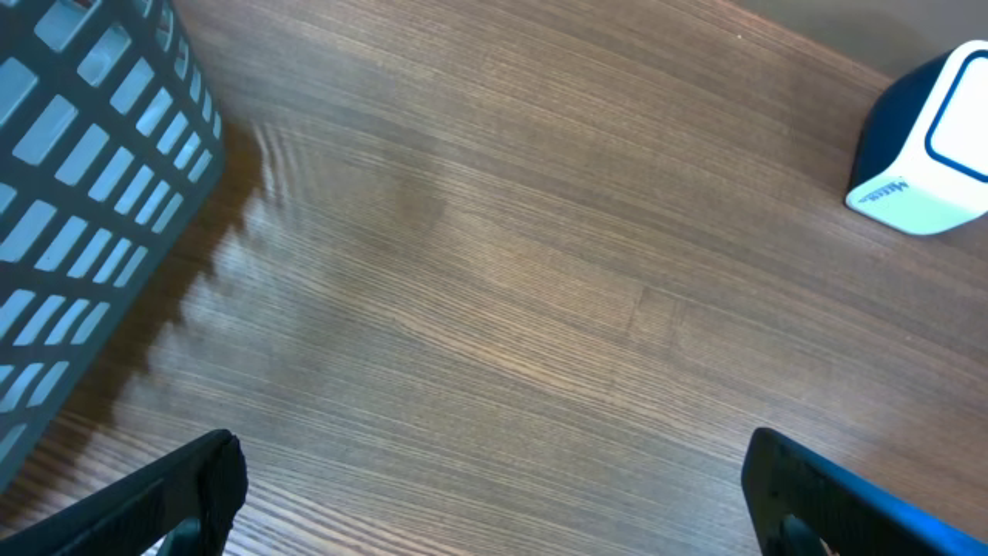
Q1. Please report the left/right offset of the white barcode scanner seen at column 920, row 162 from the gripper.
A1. That's 31.8 centimetres right.

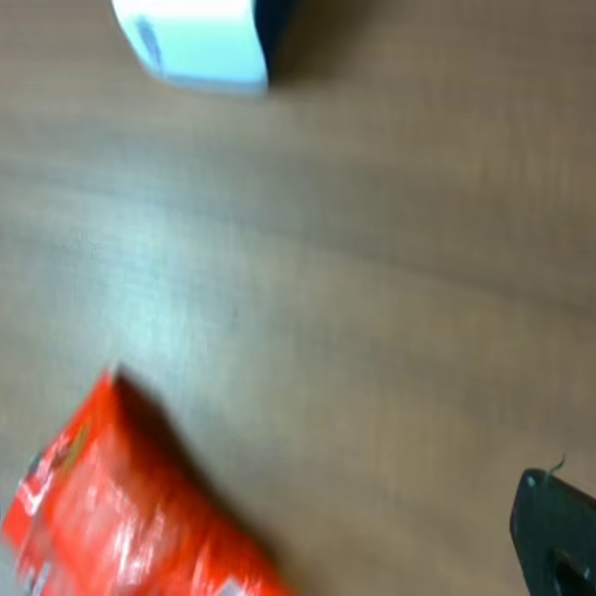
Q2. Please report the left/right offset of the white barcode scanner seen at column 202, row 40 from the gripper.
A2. That's 2.9 centimetres left.

